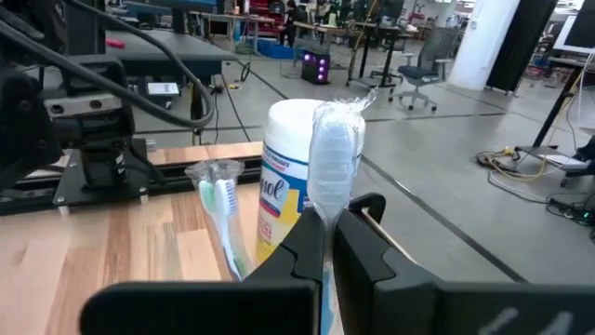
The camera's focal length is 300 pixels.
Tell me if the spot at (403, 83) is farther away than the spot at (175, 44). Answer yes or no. yes
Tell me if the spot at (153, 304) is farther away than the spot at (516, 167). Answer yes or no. no
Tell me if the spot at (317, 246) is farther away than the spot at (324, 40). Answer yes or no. no
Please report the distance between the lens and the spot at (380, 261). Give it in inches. 2.6
